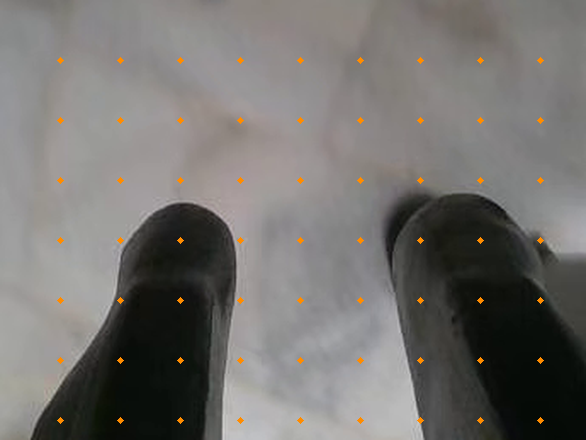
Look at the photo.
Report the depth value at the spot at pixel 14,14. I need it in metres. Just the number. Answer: 0.585
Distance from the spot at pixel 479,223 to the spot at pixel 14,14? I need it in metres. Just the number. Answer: 0.589
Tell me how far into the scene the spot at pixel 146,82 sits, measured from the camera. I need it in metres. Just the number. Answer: 0.582
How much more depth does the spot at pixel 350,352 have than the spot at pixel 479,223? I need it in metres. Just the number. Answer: 0.510
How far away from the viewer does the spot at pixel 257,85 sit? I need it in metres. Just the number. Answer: 0.573
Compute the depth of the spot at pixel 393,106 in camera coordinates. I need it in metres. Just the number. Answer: 0.564
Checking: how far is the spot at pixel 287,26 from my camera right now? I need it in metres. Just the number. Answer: 0.562
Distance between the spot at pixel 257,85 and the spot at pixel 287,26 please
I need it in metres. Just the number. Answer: 0.054
